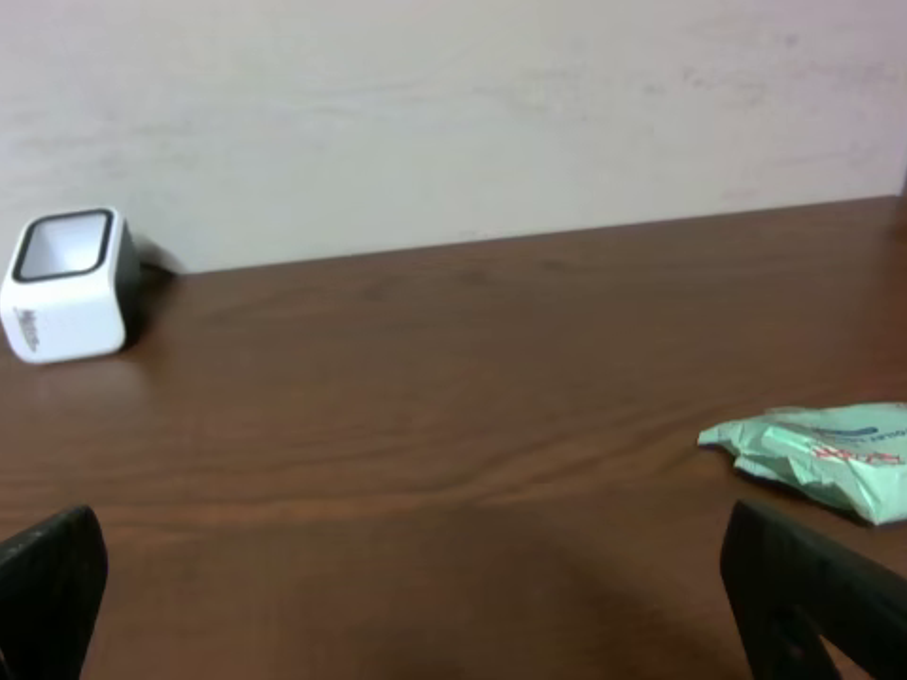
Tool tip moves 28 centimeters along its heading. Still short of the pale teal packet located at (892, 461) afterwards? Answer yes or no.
No.
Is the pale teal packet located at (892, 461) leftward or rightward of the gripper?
Right.
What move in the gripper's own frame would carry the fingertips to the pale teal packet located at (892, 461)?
22.2 centimeters right, 9.6 centimeters down, 15.9 centimeters forward.
